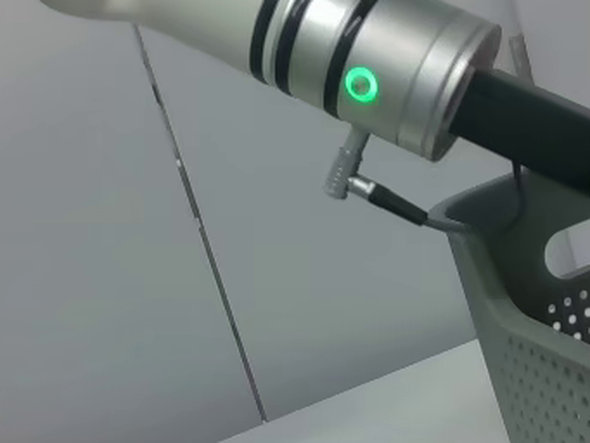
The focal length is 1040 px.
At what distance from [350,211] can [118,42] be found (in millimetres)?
238

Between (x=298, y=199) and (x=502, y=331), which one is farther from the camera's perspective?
(x=298, y=199)

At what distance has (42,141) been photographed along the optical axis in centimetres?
84.7

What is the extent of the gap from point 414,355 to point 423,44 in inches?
21.32

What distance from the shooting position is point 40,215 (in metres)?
0.856

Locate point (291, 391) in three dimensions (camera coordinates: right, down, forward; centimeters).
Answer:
(-0.3, 15.1, 91.9)

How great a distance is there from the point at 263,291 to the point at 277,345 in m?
0.050

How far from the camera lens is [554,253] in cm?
93.2

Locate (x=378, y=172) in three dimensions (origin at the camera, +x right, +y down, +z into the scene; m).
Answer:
(0.071, -0.042, 0.896)

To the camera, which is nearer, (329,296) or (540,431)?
(540,431)

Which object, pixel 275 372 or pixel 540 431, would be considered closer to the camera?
pixel 540 431

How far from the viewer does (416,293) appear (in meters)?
0.921

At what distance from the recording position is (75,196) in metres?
0.859

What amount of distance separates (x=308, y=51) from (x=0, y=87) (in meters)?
0.463

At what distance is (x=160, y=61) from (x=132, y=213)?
126mm

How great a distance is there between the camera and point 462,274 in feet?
1.595

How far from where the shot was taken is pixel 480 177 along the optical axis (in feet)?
2.982

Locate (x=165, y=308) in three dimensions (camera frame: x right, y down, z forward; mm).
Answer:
(-111, 75, 888)

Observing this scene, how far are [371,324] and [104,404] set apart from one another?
242 mm

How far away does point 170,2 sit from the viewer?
45.9 cm

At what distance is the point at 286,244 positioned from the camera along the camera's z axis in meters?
0.895
